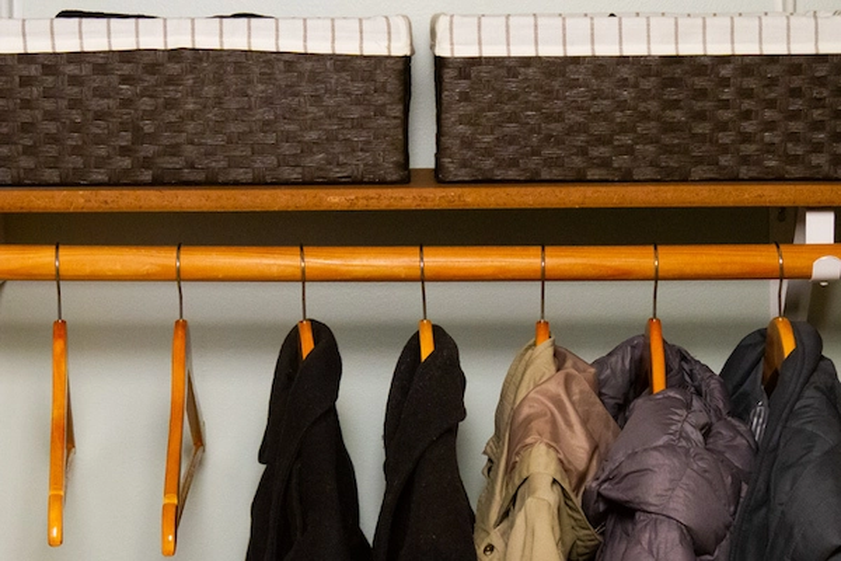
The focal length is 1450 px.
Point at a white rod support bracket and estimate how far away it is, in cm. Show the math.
Position in the image: (822, 267)
Endpoints: (796, 319), (823, 209)
Size in pixels = √((823 - 796)² + (319 - 209)²) = 113 px
Real size ≈ 9.8 cm
Depth = focal length · real size / size in pixels = 1450 · 9.8 / 113 = 125.8 cm
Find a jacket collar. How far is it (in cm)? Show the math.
Position in the image: (421, 406)
Endpoints: (386, 515), (445, 331)
Size in pixels = √((445 - 386)² + (515 - 331)²) = 193 px
Real size ≈ 15.2 cm
Depth = focal length · real size / size in pixels = 1450 · 15.2 / 193 = 114.2 cm
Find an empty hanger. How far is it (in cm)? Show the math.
Position in the image: (175, 427)
Endpoints: (173, 553), (178, 244)
Size in pixels = √((178 - 173)² + (553 - 244)²) = 309 px
Real size ≈ 26.3 cm
Depth = focal length · real size / size in pixels = 1450 · 26.3 / 309 = 123.4 cm
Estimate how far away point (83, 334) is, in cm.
147.0
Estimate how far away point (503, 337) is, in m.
1.47
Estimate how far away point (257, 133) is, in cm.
121.8
